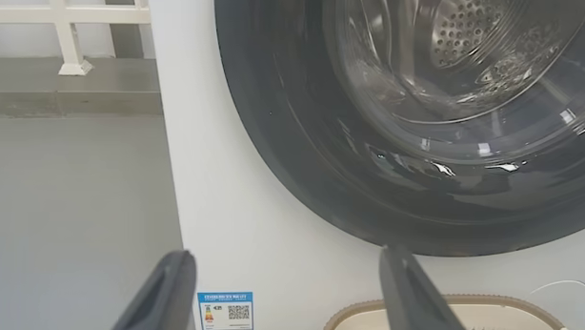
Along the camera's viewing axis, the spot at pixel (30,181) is 93.1 cm out.
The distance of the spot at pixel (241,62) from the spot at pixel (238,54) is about 0.6 cm.
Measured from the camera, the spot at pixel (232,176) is 45.4 cm away.
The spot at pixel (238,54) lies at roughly 36.1 cm from the camera.
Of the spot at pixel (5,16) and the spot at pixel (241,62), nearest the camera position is the spot at pixel (241,62).
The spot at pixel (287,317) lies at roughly 56.7 cm from the camera.
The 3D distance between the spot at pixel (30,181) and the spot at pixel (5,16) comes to 40.9 cm.
